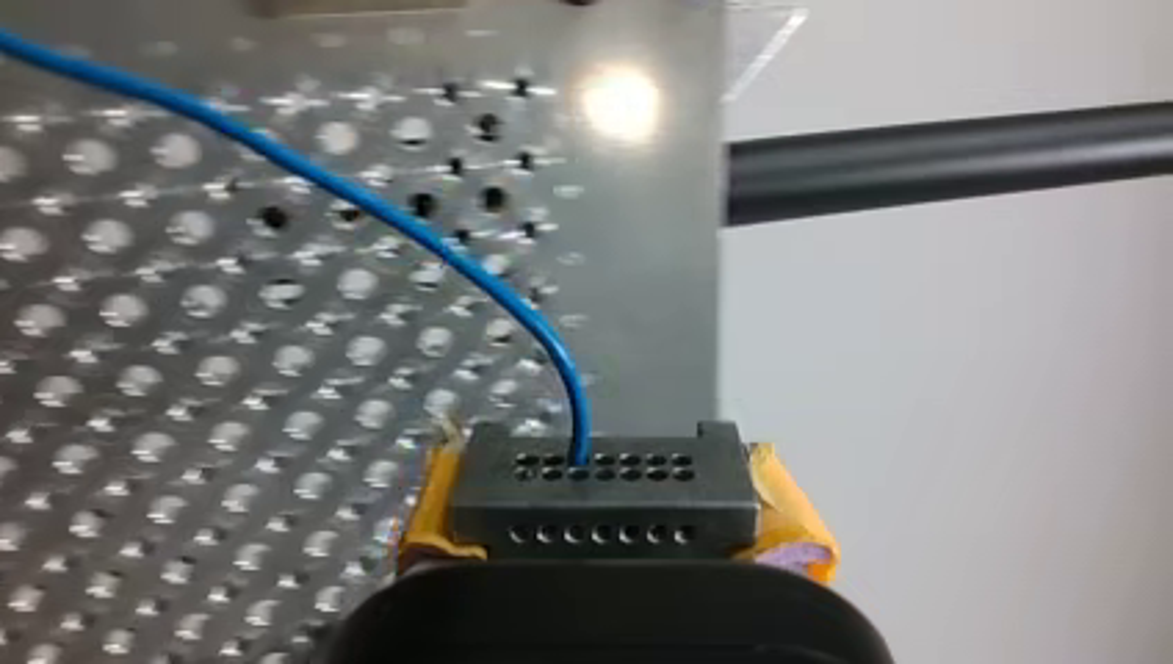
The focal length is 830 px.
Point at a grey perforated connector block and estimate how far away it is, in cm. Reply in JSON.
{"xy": [657, 502], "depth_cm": 10.6}
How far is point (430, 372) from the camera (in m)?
0.250
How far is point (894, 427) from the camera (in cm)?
35.8
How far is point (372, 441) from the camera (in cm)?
25.2
